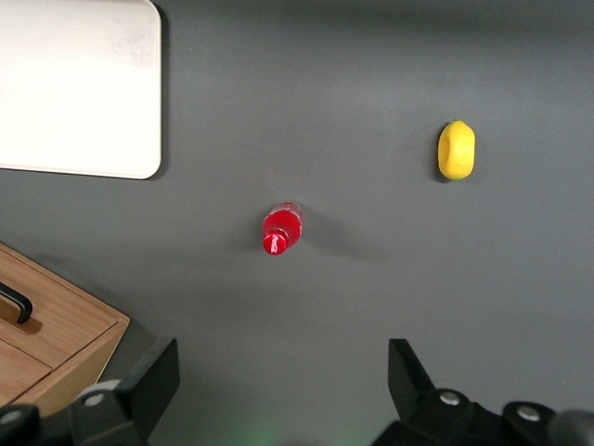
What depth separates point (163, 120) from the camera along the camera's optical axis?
56.8cm

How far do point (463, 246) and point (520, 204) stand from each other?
0.360 ft

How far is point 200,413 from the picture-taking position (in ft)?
2.184

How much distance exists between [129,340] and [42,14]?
54.9 cm

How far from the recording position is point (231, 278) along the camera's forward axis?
0.613m

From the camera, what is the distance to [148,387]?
0.113 meters

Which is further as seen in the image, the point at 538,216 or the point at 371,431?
the point at 371,431

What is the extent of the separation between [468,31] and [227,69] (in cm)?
36.5

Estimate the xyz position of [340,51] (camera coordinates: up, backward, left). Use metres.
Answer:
(0.260, -0.539, -0.059)

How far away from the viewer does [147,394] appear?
4.43 inches

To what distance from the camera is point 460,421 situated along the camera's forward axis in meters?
0.088

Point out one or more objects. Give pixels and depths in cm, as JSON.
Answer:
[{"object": "cabinet", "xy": [56, 334], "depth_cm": 51.3}]

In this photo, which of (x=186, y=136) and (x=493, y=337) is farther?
(x=493, y=337)

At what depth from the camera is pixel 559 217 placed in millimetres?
571

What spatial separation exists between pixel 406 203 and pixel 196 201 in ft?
1.124

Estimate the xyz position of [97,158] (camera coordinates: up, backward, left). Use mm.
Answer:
(107, -583, 334)

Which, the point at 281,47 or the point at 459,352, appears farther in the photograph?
the point at 459,352

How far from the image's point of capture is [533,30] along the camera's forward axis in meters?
0.522
